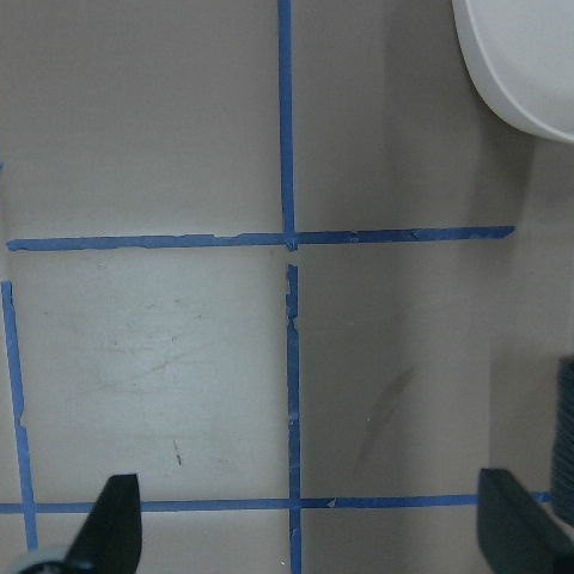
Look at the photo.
Determine how far the end effector tips are from the white dustpan located at (554,65). I need it in mm. Answer in JSON.
Answer: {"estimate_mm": 419}
